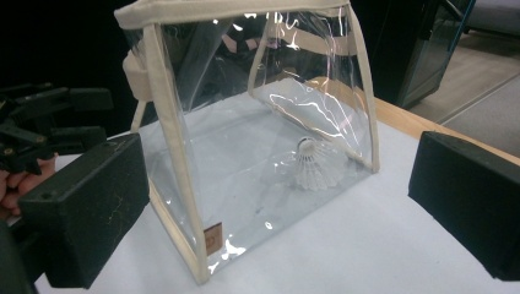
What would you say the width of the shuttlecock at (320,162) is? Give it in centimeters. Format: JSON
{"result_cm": 6.2}
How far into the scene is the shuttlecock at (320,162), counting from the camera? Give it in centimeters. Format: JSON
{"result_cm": 35.4}
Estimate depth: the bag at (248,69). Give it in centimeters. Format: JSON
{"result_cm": 39.5}
